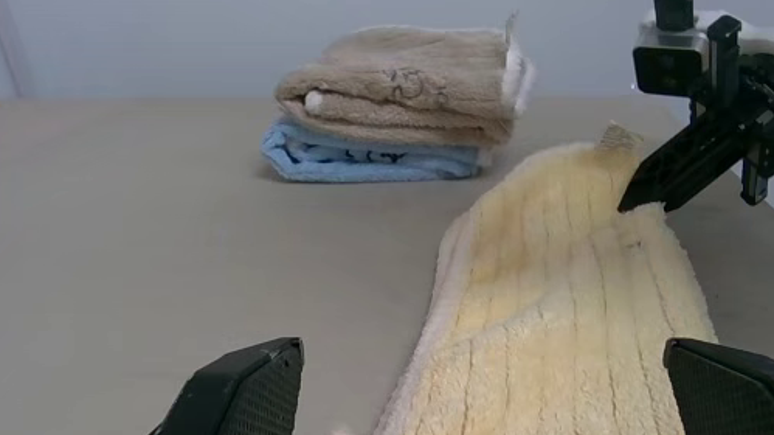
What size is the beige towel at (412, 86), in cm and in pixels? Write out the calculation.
Real span ≈ 15.4 cm
Edge pixels: (278, 86), (529, 86)
Span in pixels = 529 - 278 = 251 px
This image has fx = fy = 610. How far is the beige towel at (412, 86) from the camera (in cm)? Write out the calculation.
Depth = focal length · real span / span in pixels = 610 · 15.4 / 251 = 37.4 cm
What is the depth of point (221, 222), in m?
0.355
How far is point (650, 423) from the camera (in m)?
0.191
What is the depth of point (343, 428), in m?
0.201
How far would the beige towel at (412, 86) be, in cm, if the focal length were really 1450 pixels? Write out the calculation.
Depth = focal length · real span / span in pixels = 1450 · 15.4 / 251 = 89.0 cm
